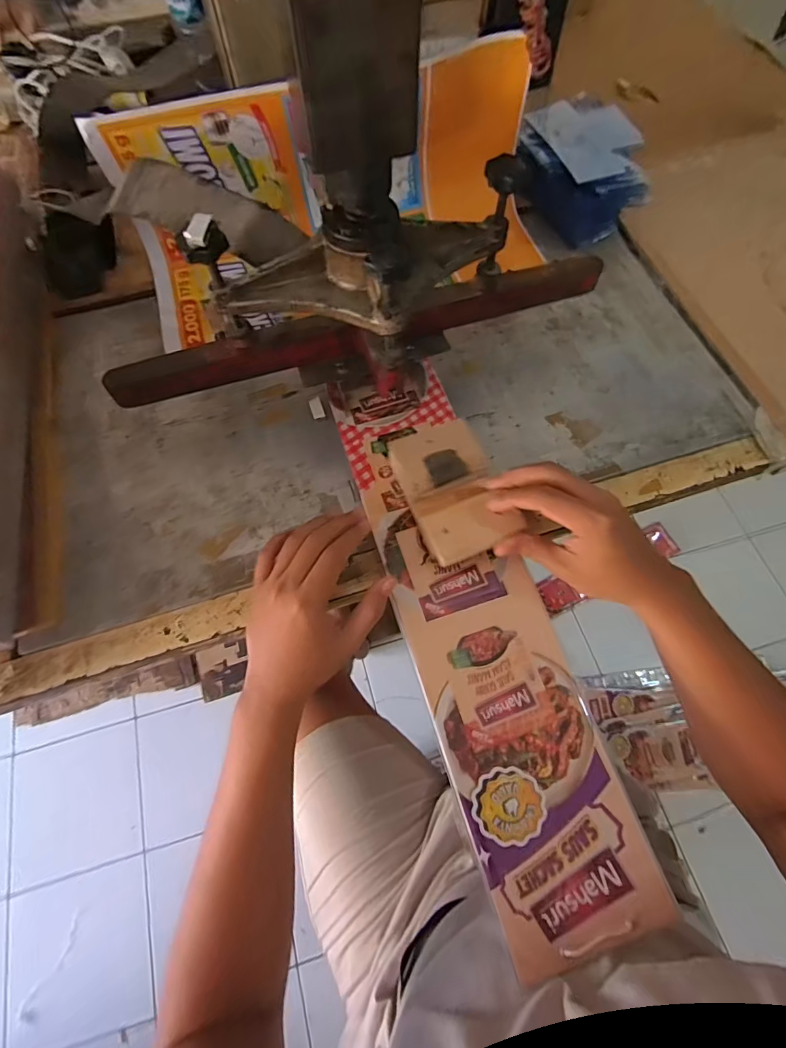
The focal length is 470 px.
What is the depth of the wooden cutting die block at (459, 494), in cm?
41.8
